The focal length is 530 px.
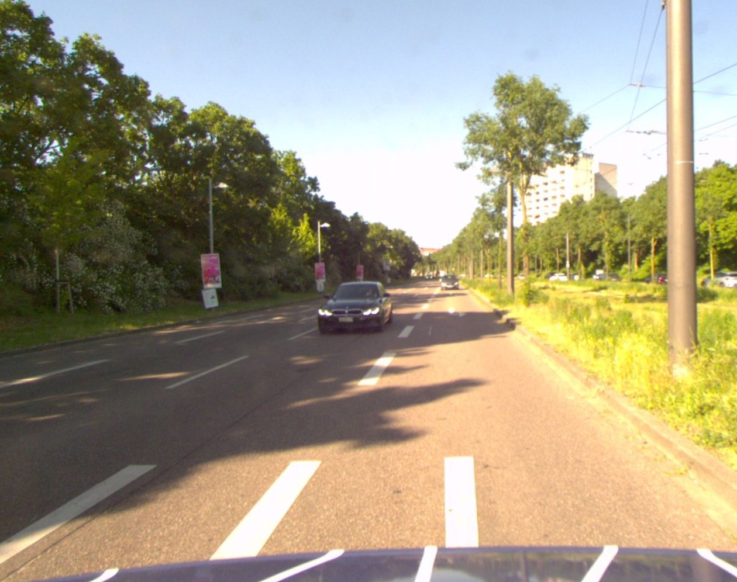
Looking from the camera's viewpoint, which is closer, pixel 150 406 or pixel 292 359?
pixel 150 406

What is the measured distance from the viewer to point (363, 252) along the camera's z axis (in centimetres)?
7442

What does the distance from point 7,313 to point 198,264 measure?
491 inches

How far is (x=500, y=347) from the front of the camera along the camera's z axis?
11.6 m

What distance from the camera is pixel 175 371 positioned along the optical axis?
10.6 meters

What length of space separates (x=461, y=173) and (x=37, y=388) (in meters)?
15.7

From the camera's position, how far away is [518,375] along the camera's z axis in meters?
8.46

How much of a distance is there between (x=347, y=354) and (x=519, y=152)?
10522 mm

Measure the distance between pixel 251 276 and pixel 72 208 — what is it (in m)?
16.2

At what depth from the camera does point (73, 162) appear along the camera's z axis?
73.4 feet

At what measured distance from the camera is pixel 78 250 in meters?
23.8

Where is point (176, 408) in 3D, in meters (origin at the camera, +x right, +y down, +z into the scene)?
(-2.54, 1.59, 7.67)

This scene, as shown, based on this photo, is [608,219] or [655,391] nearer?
[655,391]

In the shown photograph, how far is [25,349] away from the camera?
1448 cm

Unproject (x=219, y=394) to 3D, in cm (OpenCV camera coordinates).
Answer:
(-216, 154, 835)

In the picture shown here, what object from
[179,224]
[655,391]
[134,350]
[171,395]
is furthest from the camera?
[179,224]

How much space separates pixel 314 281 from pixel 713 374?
45620mm

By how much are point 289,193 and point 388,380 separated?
51384 millimetres

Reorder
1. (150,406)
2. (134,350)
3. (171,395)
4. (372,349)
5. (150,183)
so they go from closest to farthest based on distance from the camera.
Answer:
(150,406)
(171,395)
(372,349)
(134,350)
(150,183)

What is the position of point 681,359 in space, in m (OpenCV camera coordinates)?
(3.66, 0.80, 5.79)

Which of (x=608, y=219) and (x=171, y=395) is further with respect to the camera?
(x=608, y=219)

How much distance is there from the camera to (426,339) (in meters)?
13.8

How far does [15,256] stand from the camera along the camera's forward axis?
21125 millimetres
